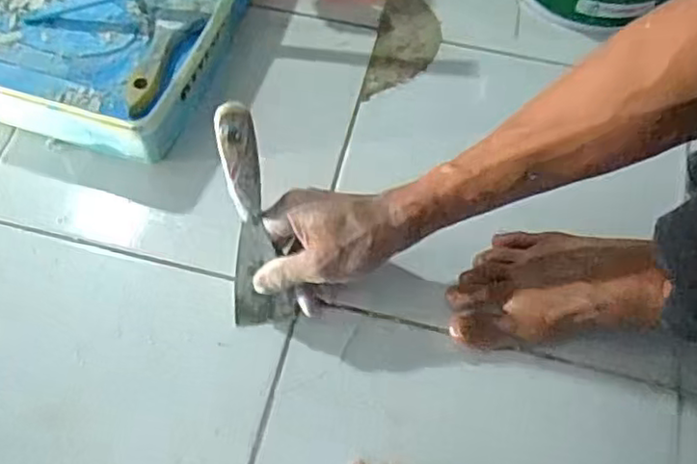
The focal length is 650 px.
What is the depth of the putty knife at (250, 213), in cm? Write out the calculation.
Edges: (243, 105), (267, 324)
True size parallel to the image plane ≈ 16.4 cm
Apparent size = sqrt((267 - 243)^2 + (324 - 105)^2) = 220 px
Depth = focal length * true size / apparent size = 650 * 16.4 / 220 = 48.5 cm
